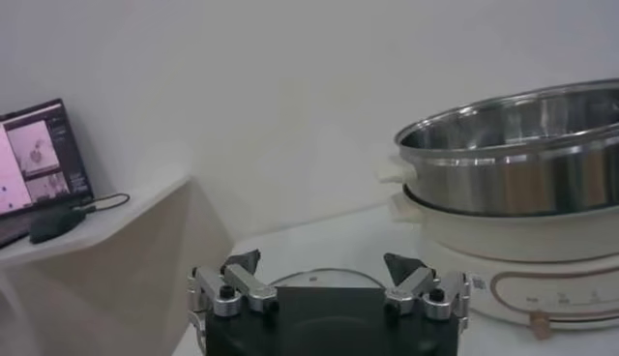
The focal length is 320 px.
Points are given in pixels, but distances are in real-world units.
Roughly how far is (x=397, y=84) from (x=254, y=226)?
497mm

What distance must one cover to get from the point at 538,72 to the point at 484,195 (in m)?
0.514

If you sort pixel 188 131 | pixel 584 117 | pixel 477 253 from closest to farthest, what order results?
pixel 477 253 → pixel 584 117 → pixel 188 131

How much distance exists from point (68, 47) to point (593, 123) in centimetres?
105.8

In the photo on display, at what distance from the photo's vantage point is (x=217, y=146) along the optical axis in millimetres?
793

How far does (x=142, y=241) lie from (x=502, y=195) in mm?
885

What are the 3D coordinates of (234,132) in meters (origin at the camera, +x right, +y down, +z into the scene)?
(-0.187, -0.116, 0.779)

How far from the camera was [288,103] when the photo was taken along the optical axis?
2.449 ft

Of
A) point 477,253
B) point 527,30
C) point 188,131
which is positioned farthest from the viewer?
point 188,131

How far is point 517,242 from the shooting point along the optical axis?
32.5 centimetres

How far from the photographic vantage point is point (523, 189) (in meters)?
0.299

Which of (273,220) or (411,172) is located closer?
(411,172)

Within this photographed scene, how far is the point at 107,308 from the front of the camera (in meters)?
0.952

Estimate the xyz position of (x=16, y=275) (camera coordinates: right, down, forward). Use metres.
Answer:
(-0.887, 0.289, 0.951)

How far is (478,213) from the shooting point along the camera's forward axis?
13.13 inches

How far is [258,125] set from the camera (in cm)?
76.8

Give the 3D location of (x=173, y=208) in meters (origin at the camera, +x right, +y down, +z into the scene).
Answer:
(-0.368, 0.078, 0.849)

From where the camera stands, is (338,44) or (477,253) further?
(338,44)

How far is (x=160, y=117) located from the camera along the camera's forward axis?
30.94 inches

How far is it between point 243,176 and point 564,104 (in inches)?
25.67

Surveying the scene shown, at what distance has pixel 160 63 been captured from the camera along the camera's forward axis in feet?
2.459

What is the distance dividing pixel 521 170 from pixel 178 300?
933 mm

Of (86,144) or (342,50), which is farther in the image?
(86,144)
